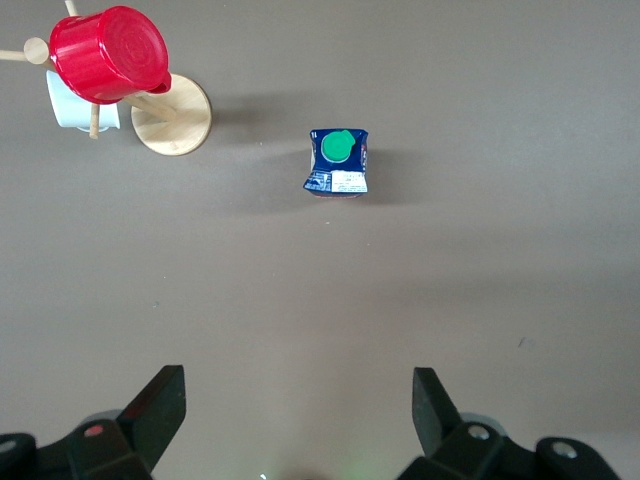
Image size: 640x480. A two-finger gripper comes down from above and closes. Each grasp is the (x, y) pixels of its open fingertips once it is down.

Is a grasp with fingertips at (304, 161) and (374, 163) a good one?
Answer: Yes

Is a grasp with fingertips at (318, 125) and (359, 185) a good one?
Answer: No

